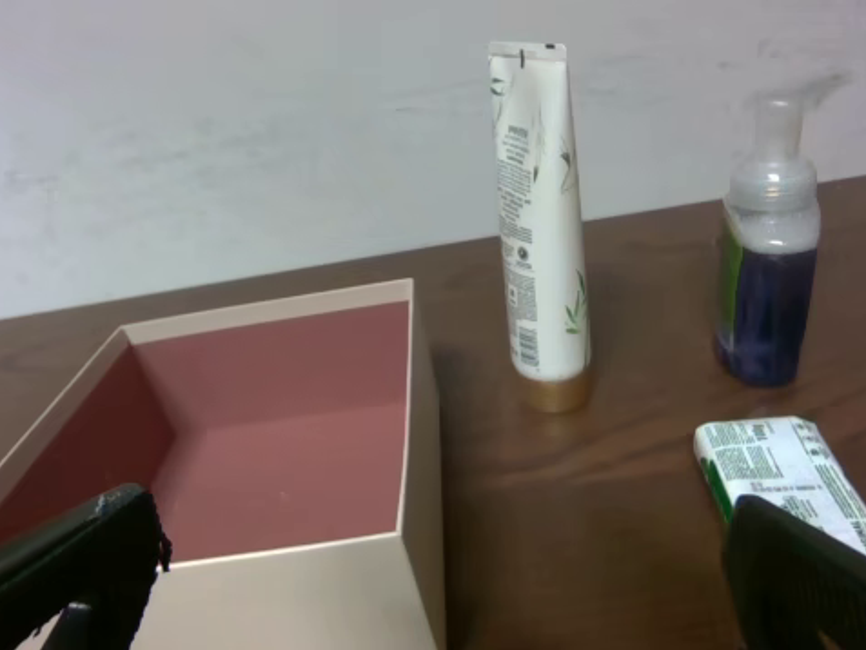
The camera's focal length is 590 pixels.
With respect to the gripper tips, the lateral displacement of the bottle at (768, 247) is 17.4 centimeters right.
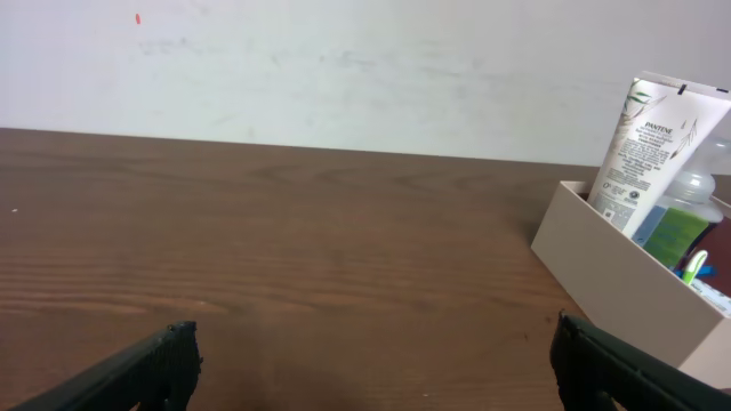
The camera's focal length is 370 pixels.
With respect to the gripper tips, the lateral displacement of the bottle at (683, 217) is 31.3 centimeters right.
